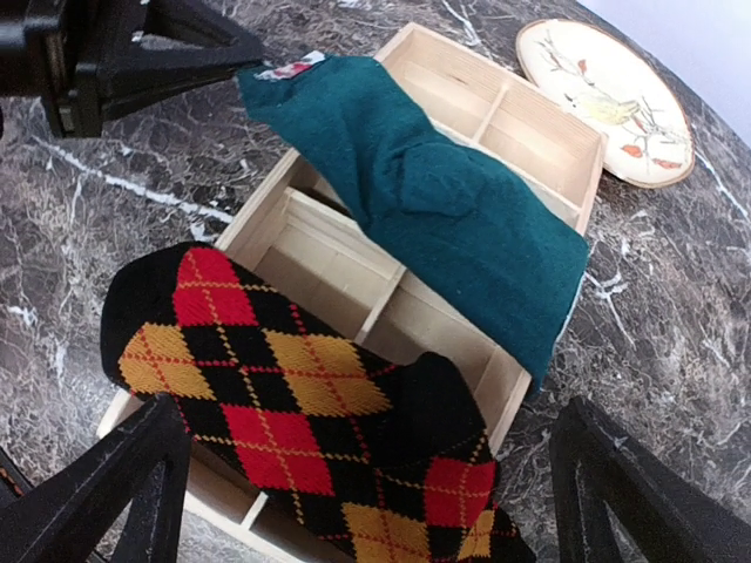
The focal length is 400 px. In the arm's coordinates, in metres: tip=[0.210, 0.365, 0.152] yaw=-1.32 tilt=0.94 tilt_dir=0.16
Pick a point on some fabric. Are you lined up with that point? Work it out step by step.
Fabric: pixel (366, 446)
Going straight down, the gripper lands at: (345, 420)
Offset right in the picture ≈ 0.008 m
Offset up in the picture ≈ -0.010 m
Picture right, in the arm's axes = (cos(yaw), sin(yaw)) = (cos(-1.32), sin(-1.32)) = (0.248, -0.969)
Picture up, in the arm's axes = (-sin(yaw), cos(yaw)) = (0.969, 0.248)
Move = offset right × picture right + offset up × picture up = 0.008 × (0.248, -0.969) + (-0.010) × (0.969, 0.248) = (-0.008, -0.010) m
Goal = tip + move = (0.210, 0.365) + (-0.008, -0.010) = (0.202, 0.355) m
Length of the move = √((-0.008)² + (-0.010)²) = 0.013 m
Lined up (within 0.02 m)? 0.013 < 0.02, so yes
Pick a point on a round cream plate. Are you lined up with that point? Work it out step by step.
Round cream plate: pixel (582, 69)
Going straight down, the gripper lands at: (345, 420)
Offset right in the picture ≈ 0.220 m
Offset up in the picture ≈ 0.296 m
Picture right, in the arm's axes = (cos(yaw), sin(yaw)) = (cos(-1.32), sin(-1.32)) = (0.248, -0.969)
Picture up, in the arm's axes = (-sin(yaw), cos(yaw)) = (0.969, 0.248)
Move = offset right × picture right + offset up × picture up = 0.220 × (0.248, -0.969) + 0.296 × (0.969, 0.248) = (0.341, -0.140) m
Goal = tip + move = (0.210, 0.365) + (0.341, -0.140) = (0.551, 0.225) m
Length of the move = √(0.341² + (-0.140)²) = 0.369 m
Lined up (within 0.02 m)? 0.369 ≥ 0.02, so no
